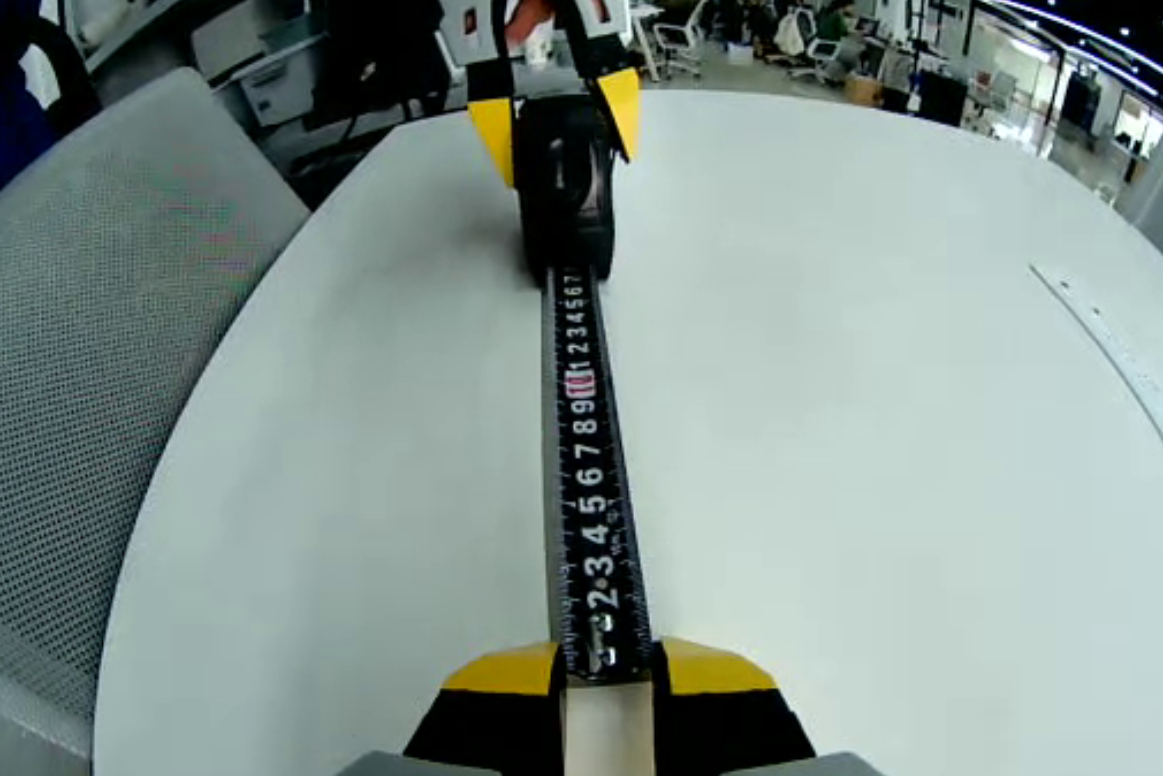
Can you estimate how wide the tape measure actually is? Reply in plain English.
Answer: Measured across, the tape measure comes to 0.9 inches.
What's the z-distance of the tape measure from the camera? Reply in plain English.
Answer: The range from the camera to the tape measure is 5.3 inches.
